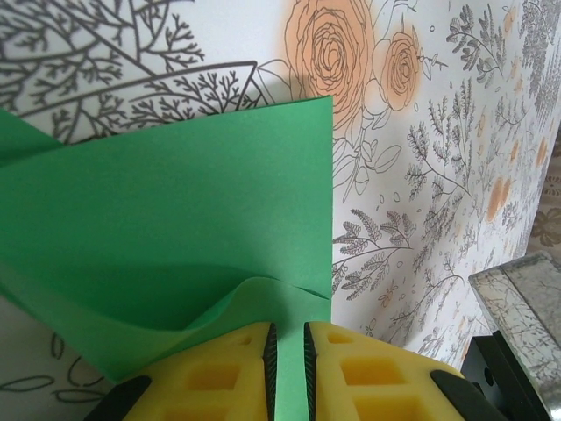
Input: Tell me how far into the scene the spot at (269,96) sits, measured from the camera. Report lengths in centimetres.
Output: approx. 7.9 cm
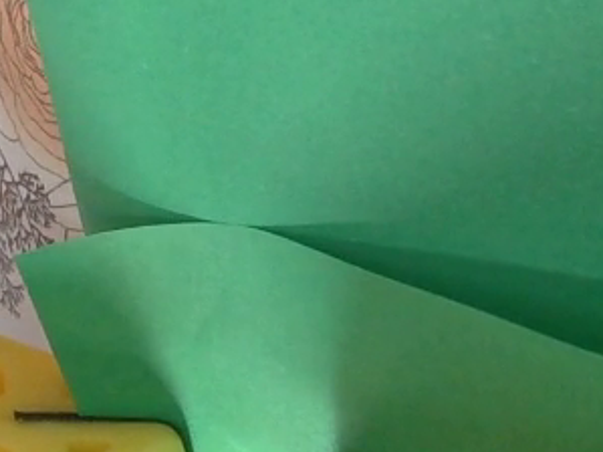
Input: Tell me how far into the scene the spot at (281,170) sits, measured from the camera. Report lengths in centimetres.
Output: approx. 8.3 cm
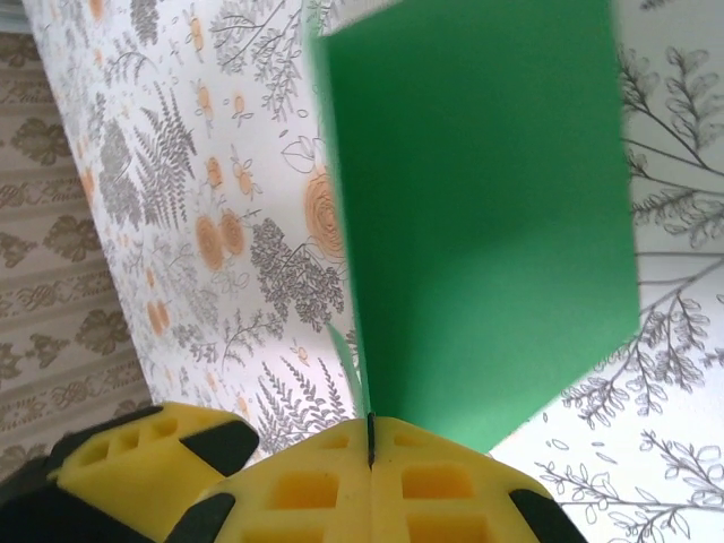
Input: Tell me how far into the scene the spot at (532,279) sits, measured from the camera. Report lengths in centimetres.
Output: approx. 12.1 cm
